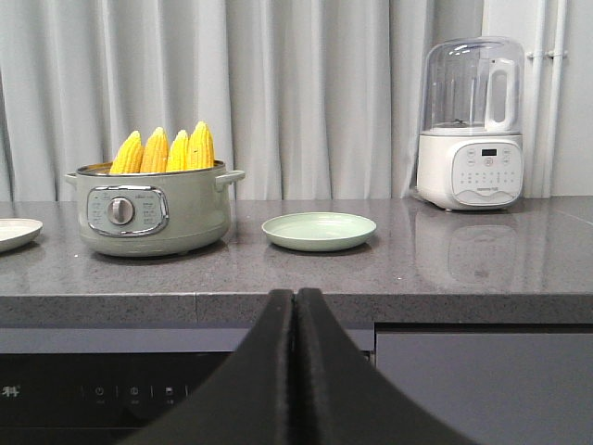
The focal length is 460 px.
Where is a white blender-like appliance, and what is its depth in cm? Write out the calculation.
Pixel: (470, 130)
Endpoints: (466, 39), (466, 209)
Size in pixels = 209 - 39 = 170 px
Actual size ≈ 35.4 cm
Depth = focal length · actual size / size in pixels = 460 · 35.4 / 170 = 95.8 cm
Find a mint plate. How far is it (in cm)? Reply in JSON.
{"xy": [320, 230], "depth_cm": 82.3}
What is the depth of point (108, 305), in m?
0.578
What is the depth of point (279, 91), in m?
1.132
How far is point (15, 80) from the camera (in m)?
1.146
